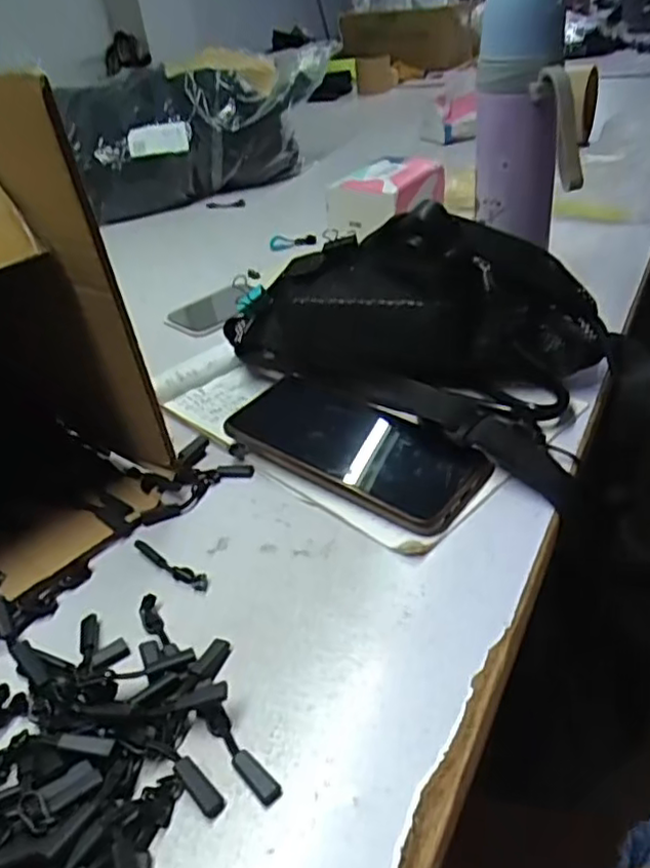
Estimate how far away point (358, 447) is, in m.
0.419
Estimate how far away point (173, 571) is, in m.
0.375
